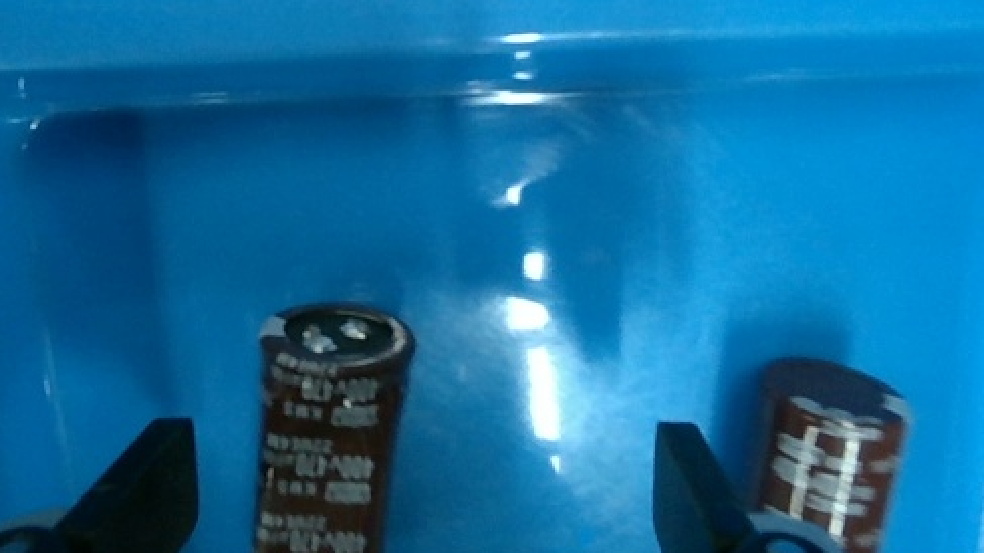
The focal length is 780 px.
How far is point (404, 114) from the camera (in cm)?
15.8
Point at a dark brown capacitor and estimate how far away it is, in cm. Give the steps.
Location: (335, 360)
Endpoints: (258, 470), (387, 478)
Span in the image = √((387 - 258)² + (478 - 470)²) = 129 px
Physical span ≈ 2.4 cm
Depth = focal length × physical span / span in the image = 780 × 2.4 / 129 = 14.5 cm
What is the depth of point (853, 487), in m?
0.151
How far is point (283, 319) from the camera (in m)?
0.154
